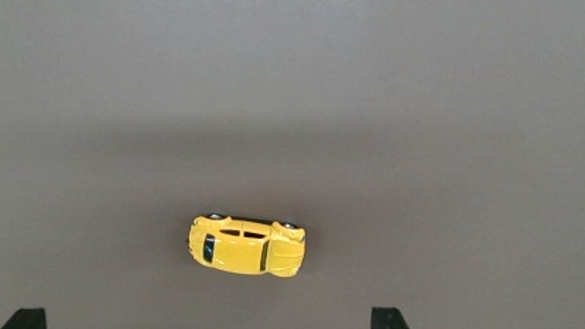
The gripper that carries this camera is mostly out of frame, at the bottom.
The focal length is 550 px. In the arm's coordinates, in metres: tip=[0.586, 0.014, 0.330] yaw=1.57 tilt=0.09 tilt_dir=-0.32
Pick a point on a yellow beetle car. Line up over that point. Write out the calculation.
Yellow beetle car: pixel (242, 246)
Where the gripper would land: (243, 115)
Error right in the picture ≈ -0.002 m
Error up in the picture ≈ -0.109 m
Picture right, in the arm's axes = (cos(yaw), sin(yaw)) = (cos(1.57), sin(1.57)) = (0.001, 1.000)
Picture up, in the arm's axes = (-sin(yaw), cos(yaw)) = (-1.000, 0.001)
Move = error right * picture right + error up * picture up = -0.002 * (0.001, 1.000) + (-0.109) * (-1.000, 0.001) = (0.109, -0.002) m
Goal = tip + move = (0.586, 0.014) + (0.109, -0.002) = (0.695, 0.012) m
Length of the move = sqrt(0.109^2 + (-0.002)^2) = 0.109 m
Lined up before the move (within 0.02 m)? 0.109 >= 0.02, so no
